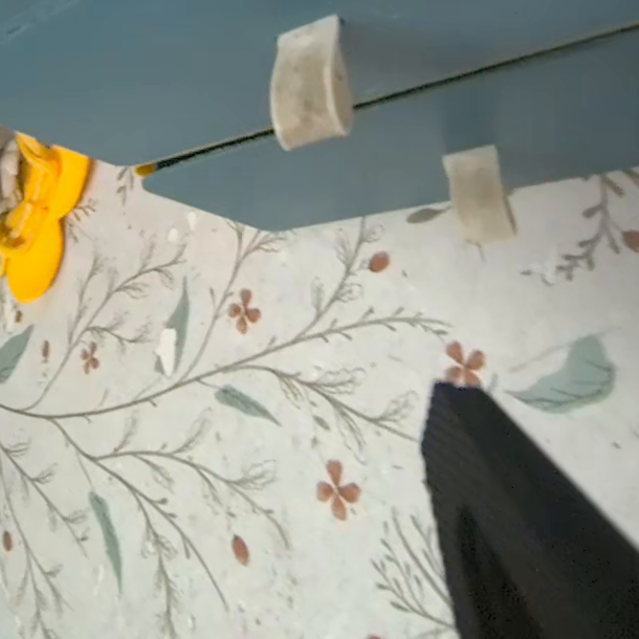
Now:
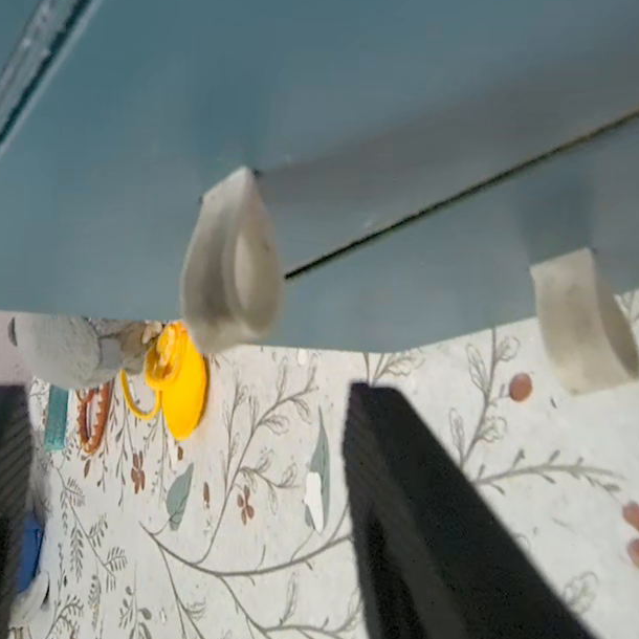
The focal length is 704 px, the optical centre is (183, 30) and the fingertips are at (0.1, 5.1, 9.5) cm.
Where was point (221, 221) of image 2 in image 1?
[311, 51]
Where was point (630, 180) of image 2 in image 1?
[525, 104]
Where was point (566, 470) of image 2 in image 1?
[406, 321]
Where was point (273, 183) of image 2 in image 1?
[346, 41]
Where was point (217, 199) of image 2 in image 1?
[302, 36]
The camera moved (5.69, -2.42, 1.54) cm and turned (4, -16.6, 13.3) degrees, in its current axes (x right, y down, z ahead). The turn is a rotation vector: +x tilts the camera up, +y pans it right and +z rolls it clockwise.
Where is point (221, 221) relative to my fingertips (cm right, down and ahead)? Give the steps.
Match in image 1: (311, 51)
Lens distortion: small
Without the rotation = (311, 51) rotated by (-4, 16.6, -13.3) degrees = (547, 46)
Parallax in x = 547 - 221 = 326 px
Pixels from centre = 547 - 183 = 364 px
Depth = (focal length * move right - pixels from centre * move ahead) / parallax = (704 * 5.69 - 364 * 1.54) / 326 = (4005.76 - 560.56) / 326 = 3445.2 / 326 = 10.6 cm
Right of the camera ≈ 0.6 cm
Down from the camera ≈ 2.7 cm
From the fingertips = (right, down, depth) - fingertips = (0.6, 2.7, 10.6) - (0.1, 5.1, 9.5) = (0.5, -2.4, 1.1) cm
Would the fingertips close on that exact spot? no
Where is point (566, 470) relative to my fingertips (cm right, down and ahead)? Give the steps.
Match in image 1: (406, 321)
Lens distortion: small
Without the rotation = (406, 321) rotated by (-4, 16.6, -13.3) degrees = (758, 338)
Parallax in x = 758 - 566 = 192 px
Pixels from centre = 758 - 183 = 575 px
Depth = (focal length * move right - pixels from centre * move ahead) / parallax = (704 * 5.69 - 575 * 1.54) / 192 = (4005.76 - 885.5) / 192 = 3120.26 / 192 = 16.3 cm
Right of the camera ≈ 8.9 cm
Down from the camera ≈ 9.6 cm
From the fingertips = (right, down, depth) - fingertips = (8.9, 9.6, 16.3) - (0.1, 5.1, 9.5) = (8.8, 4.5, 6.8) cm
Would the fingertips close on that exact spot? no
